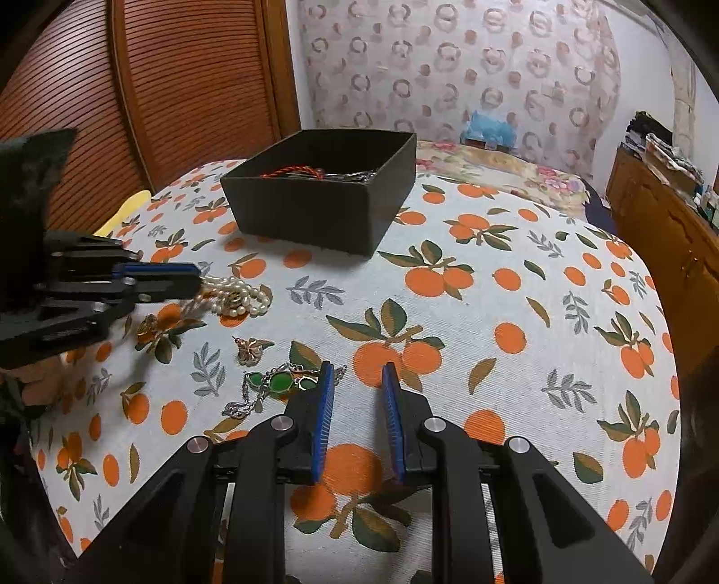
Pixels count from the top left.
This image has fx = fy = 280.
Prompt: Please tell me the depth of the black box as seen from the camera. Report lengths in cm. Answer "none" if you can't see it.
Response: Around 16.6 cm.

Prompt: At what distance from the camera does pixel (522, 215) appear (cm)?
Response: Approximately 21.7 cm.

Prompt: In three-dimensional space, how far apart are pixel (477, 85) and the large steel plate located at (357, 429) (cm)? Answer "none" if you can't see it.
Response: none

